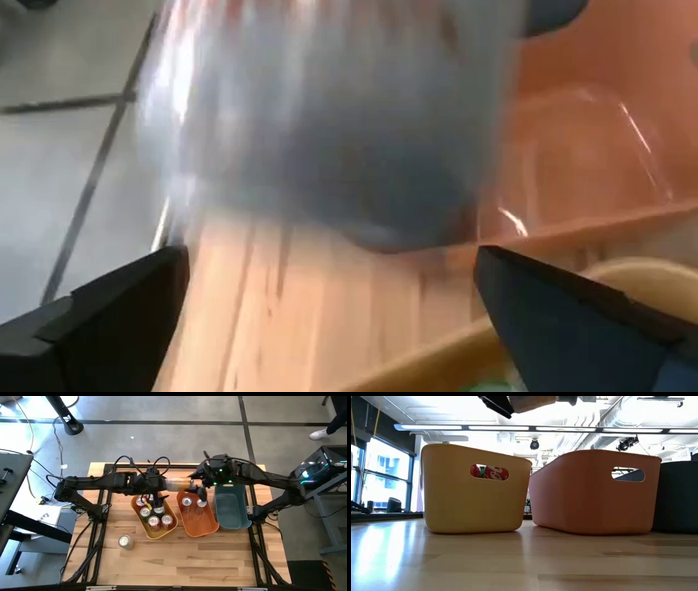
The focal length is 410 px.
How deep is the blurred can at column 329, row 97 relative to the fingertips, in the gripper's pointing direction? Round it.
Estimated 0.03 metres.
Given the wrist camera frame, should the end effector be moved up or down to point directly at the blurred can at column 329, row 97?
Up, in the image.
